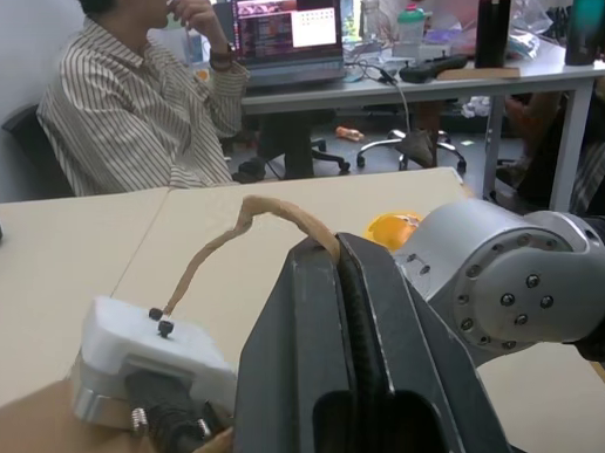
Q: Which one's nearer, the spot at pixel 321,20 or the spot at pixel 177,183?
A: spot at pixel 177,183
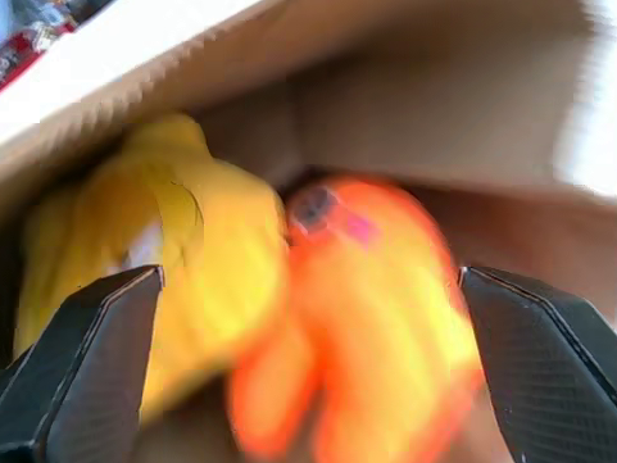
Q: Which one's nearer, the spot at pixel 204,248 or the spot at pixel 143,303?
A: spot at pixel 143,303
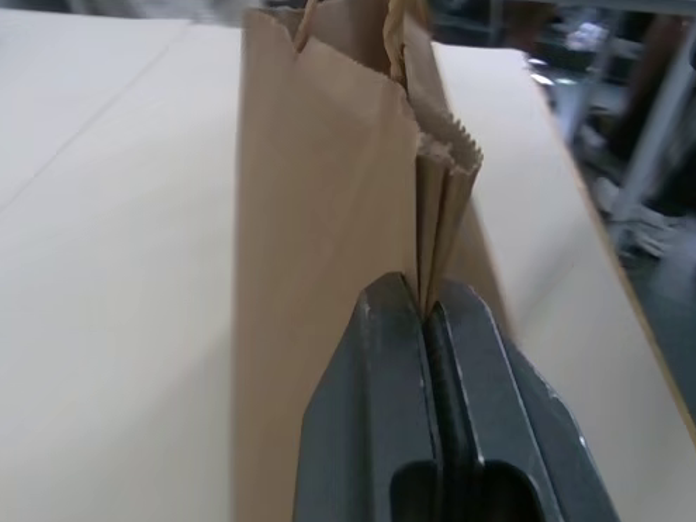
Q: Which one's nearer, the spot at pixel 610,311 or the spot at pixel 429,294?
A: spot at pixel 429,294
